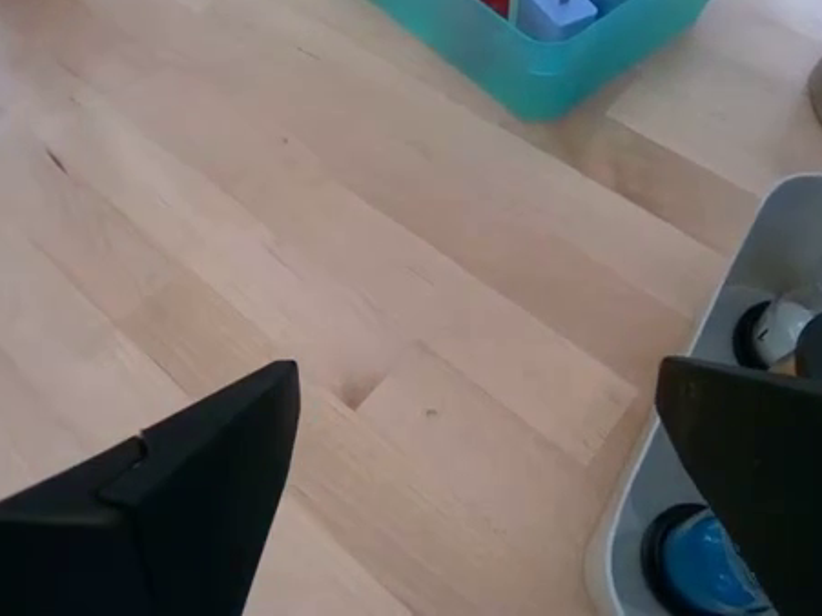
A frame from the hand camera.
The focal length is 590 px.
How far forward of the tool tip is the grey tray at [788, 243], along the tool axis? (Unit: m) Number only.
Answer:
0.16
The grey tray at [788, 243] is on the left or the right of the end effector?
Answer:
right
